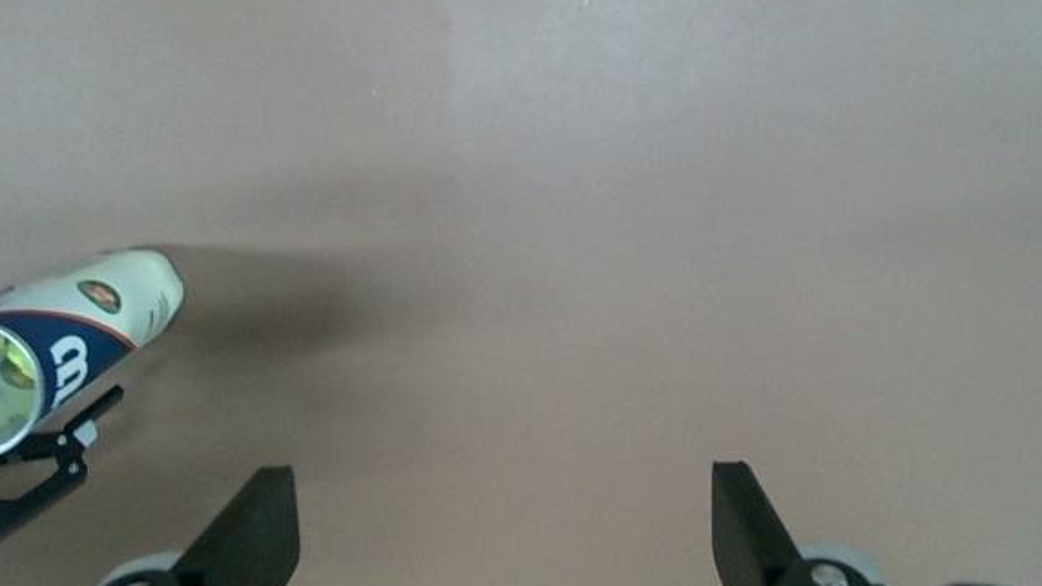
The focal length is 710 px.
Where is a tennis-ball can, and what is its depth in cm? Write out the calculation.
Position in the image: (39, 342)
Opposite edges: (11, 288), (85, 384)
Span in pixels = sqrt((85 - 11)^2 + (384 - 288)^2) = 121 px
Physical span: about 6.8 cm
Distance from the camera = focal length * physical span / span in pixels = 710 * 6.8 / 121 = 39.9 cm
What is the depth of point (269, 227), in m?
0.56
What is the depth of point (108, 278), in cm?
46.2
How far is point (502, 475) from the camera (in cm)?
62.5
